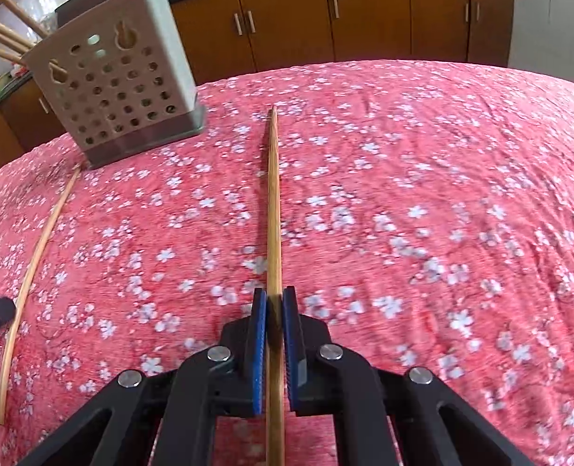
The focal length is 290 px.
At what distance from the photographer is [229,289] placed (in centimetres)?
13.6

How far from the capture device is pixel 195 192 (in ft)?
0.61

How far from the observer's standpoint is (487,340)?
3.93 inches

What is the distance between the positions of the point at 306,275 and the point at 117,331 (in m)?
0.10

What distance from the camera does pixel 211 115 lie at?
0.825ft

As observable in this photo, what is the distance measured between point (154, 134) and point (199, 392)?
0.23 m

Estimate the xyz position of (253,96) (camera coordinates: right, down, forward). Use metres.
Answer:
(-0.032, -0.134, 0.262)

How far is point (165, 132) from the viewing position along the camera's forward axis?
227 millimetres

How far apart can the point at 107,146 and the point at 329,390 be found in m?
0.26

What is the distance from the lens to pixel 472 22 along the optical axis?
37.63 inches

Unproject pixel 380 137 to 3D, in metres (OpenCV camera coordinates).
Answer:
(0.069, -0.069, 0.196)

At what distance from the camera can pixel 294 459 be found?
86 millimetres

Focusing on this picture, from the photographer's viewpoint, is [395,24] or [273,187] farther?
[395,24]

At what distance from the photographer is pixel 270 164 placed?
0.603ft

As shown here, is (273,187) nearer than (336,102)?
Yes

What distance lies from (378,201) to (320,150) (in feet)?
0.20

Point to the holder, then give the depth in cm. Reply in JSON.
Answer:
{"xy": [116, 88], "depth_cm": 18.2}
